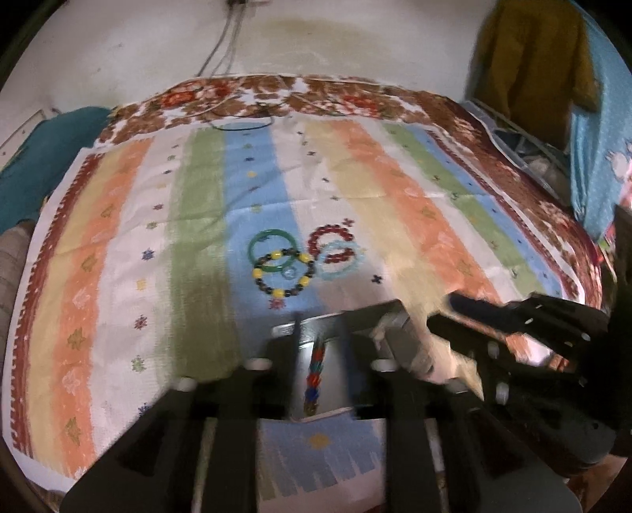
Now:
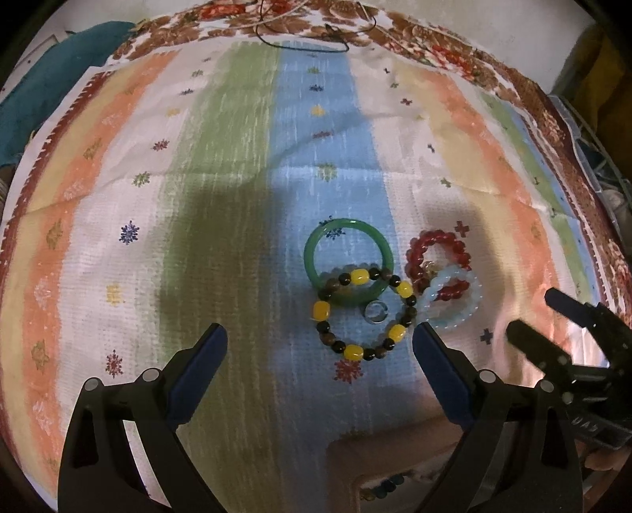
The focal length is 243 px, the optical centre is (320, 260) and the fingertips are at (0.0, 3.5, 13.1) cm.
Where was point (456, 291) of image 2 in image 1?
[343, 256]
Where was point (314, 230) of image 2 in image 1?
[251, 239]
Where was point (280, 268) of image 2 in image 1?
[235, 259]
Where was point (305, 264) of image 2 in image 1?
[248, 256]
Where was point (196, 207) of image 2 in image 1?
[187, 236]
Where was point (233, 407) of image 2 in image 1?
[212, 328]
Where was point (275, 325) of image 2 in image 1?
[234, 284]
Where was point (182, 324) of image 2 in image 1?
[183, 291]
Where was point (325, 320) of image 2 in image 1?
[259, 277]
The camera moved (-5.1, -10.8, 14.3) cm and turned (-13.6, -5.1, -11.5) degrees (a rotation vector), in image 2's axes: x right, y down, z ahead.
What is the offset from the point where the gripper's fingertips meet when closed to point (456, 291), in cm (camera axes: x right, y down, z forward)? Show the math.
Match in image 1: (343, 256)
Lens distortion: noticeable, but triangulation still works here
With the camera's turn undone = (343, 256) rotated by (13.6, 5.1, 11.5) degrees = (372, 204)
Shift in y = 204 - 291 = -87 px
Pixels from centre = 204 - 260 = -56 px
Depth = (focal length × move down - pixels from centre × move ahead) / shift = (243 × (-10.8) - (-56) × 14.3) / (-87) = (-2624.4 - (-800.8)) / (-87) = -1823.6 / (-87) = 21.0 cm
Right of the camera ≈ 13.4 cm
Down from the camera ≈ 3.1 cm
Offset = (right, down, depth) - fingertips = (13.4, 3.1, 21.0) - (0.0, 3.5, 13.1) = (13.4, -0.4, 7.9) cm
Between the fingers? no
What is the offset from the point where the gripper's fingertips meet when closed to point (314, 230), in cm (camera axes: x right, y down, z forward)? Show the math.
Match in image 1: (251, 239)
Lens distortion: small
With the camera's turn undone = (251, 239) rotated by (13.6, 5.1, 11.5) degrees = (282, 168)
Shift in y = 168 - 230 = -62 px
Pixels from centre = 168 - 260 = -92 px
Depth = (focal length × move down - pixels from centre × move ahead) / shift = (243 × (-10.8) - (-92) × 14.3) / (-62) = (-2624.4 - (-1315.6)) / (-62) = -1308.8 / (-62) = 21.1 cm
Right of the camera = (x - centre x) × depth / focal length = (314 - 320) × 21.1 / 243 = -0.5 cm
Down from the camera = (y - centre y) × depth / focal length = (230 - 260) × 21.1 / 243 = -2.6 cm
Offset = (right, down, depth) - fingertips = (-0.5, -2.6, 21.1) - (0.0, 3.5, 13.1) = (-0.5, -6.1, 8.0) cm
Between the fingers? no
